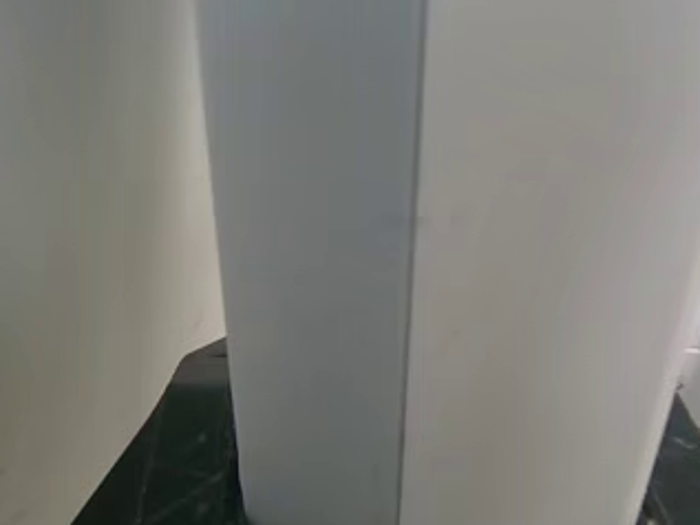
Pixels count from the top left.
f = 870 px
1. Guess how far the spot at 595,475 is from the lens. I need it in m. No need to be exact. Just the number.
0.06
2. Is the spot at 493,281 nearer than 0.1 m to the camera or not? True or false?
True.
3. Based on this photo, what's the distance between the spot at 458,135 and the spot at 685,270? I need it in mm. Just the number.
18
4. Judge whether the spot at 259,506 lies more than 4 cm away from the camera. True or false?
True.
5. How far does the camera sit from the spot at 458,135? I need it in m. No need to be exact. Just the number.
0.05
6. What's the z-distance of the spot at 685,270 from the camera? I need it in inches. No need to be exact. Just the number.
2
